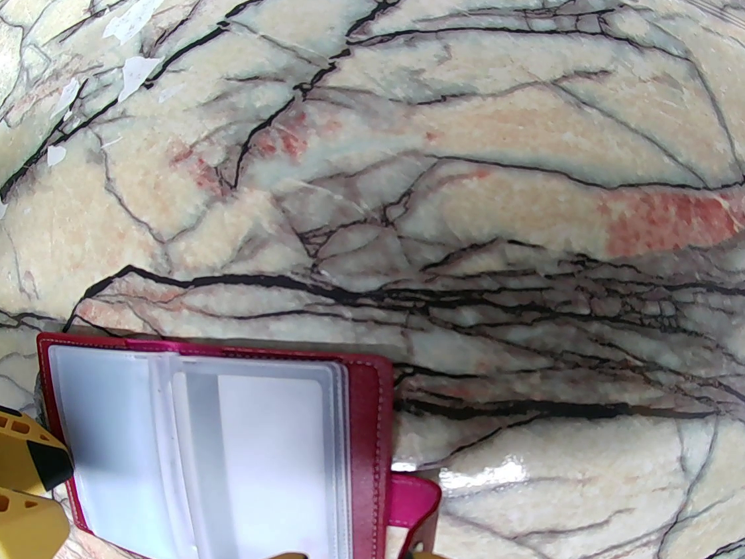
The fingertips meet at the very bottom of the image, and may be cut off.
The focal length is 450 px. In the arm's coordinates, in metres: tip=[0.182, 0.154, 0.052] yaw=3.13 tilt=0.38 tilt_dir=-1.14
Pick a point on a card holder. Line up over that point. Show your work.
Card holder: at (366, 436)
Spot straight below the gripper: (394, 449)
Error right in the image: about -0.009 m
Error up in the image: about 0.005 m
Image right, in the arm's axes = (cos(yaw), sin(yaw)) = (cos(3.13), sin(3.13)) = (-1.000, 0.012)
Image up, in the arm's axes = (-sin(yaw), cos(yaw)) = (-0.012, -1.000)
Move = error right * image right + error up * image up = -0.009 * (-1.000, 0.012) + 0.005 * (-0.012, -1.000) = (0.009, -0.005) m
Target = tip + move = (0.182, 0.154) + (0.009, -0.005) = (0.191, 0.149) m
Distance to move = sqrt(0.009^2 + (-0.005)^2) = 0.010 m
Already lined up (within 0.02 m)? 0.010 < 0.02, so yes
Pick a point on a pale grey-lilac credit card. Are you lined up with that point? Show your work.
Pale grey-lilac credit card: at (270, 463)
Spot straight below the gripper: (394, 449)
Error right in the image: about -0.041 m
Error up in the image: about -0.007 m
Image right, in the arm's axes = (cos(yaw), sin(yaw)) = (cos(3.13), sin(3.13)) = (-1.000, 0.012)
Image up, in the arm's axes = (-sin(yaw), cos(yaw)) = (-0.012, -1.000)
Move = error right * image right + error up * image up = -0.041 * (-1.000, 0.012) + (-0.007) * (-0.012, -1.000) = (0.041, 0.007) m
Target = tip + move = (0.182, 0.154) + (0.041, 0.007) = (0.223, 0.161) m
Distance to move = sqrt(0.041^2 + 0.007^2) = 0.042 m
Lined up (within 0.02 m)? 0.042 >= 0.02, so no
